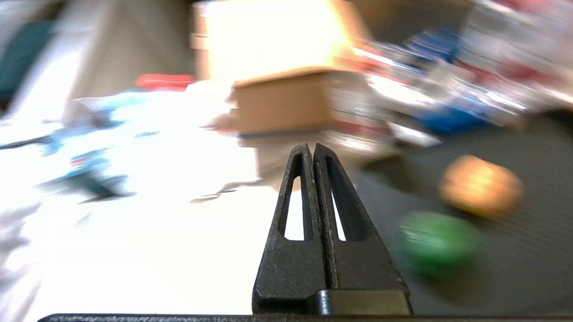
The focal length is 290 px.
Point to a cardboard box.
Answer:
[286, 100]

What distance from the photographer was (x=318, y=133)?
0.590m

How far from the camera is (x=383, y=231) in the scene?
46.0cm

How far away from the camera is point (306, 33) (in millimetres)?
529

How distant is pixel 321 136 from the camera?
1.928ft

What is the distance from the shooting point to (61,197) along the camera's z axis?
66.6 centimetres
